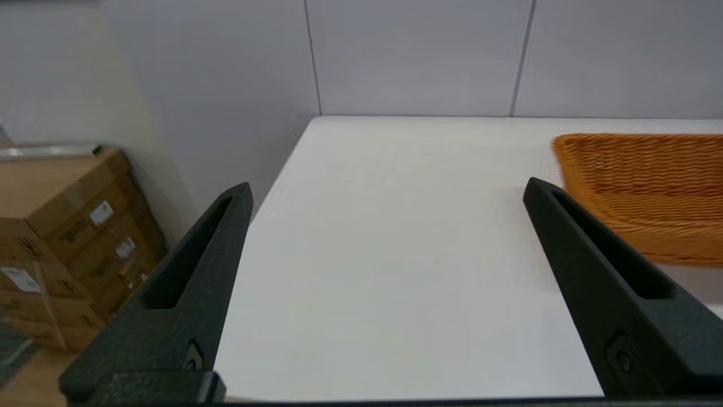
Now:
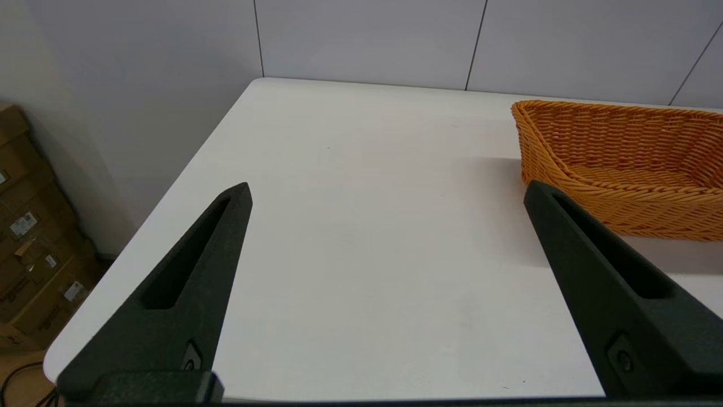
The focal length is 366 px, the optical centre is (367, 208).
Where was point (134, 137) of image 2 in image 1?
[211, 171]
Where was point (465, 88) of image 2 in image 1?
[511, 115]
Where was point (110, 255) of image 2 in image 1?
hidden
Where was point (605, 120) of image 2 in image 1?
[651, 149]
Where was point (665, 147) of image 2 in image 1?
[721, 171]
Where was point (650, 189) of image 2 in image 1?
[690, 225]
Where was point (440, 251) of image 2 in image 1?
[483, 282]
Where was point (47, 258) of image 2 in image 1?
[142, 276]
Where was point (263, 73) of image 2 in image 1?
[321, 112]
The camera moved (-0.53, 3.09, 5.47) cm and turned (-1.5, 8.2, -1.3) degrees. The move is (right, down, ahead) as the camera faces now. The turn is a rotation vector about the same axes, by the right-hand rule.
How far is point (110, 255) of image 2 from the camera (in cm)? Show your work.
In image 1: hidden, so can't triangulate
Depth by eye ≈ 114.6 cm
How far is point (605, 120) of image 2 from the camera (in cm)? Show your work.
In image 1: (651, 149)
Lens distortion: small
Without the rotation = (651, 149) rotated by (1.5, -8.2, 1.3) degrees = (577, 150)
Parallax in y = 150 - 120 = 30 px
Pixels from centre = 150 - 208 = -58 px
Depth = (focal length · move down - pixels from centre · move ahead) / parallax = (366 · 3.09 - (-58) · 5.47) / 30 = (1130.94 - (-317.26)) / 30 = 1448.2 / 30 = 48.3 cm
